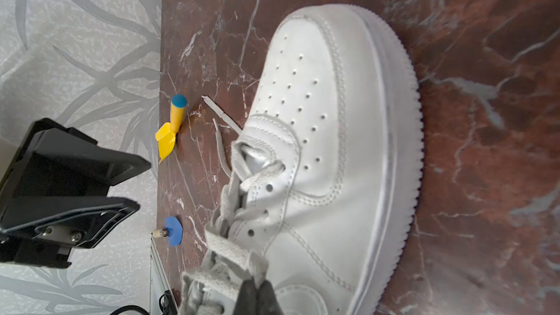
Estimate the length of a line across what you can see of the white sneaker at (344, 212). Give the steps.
True span ≈ 10.1 cm
Edge pixels: (232, 172), (406, 235)
Span in pixels = sqrt((406 - 232)^2 + (235 - 172)^2) = 185 px
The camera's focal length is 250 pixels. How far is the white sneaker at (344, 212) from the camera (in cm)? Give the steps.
Depth = focal length * true span / span in pixels = 250 * 10.1 / 185 = 13.6 cm
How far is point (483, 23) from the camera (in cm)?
11.2
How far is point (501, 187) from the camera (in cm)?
10.9
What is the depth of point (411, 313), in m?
0.142
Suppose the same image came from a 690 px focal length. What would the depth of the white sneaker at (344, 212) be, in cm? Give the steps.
Depth = focal length * true span / span in pixels = 690 * 10.1 / 185 = 37.7 cm
